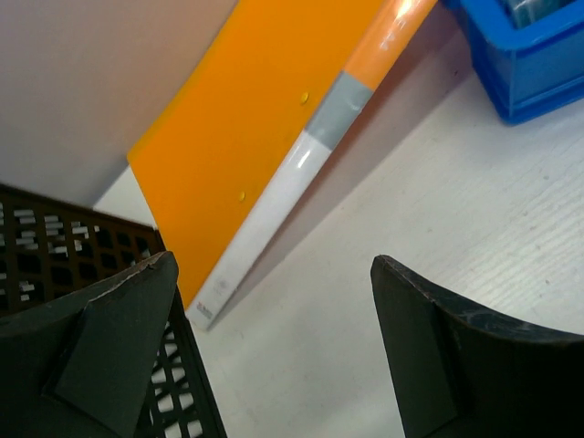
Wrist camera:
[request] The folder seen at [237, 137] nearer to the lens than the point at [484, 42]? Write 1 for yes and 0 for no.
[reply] 0
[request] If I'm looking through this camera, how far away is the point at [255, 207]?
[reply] About 251mm.
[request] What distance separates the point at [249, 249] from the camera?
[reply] About 265mm.
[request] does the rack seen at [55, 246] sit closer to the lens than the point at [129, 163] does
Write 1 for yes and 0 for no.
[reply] 1
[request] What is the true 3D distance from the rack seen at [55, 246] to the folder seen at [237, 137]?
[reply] About 162mm.
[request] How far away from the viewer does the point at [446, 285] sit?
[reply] About 224mm.
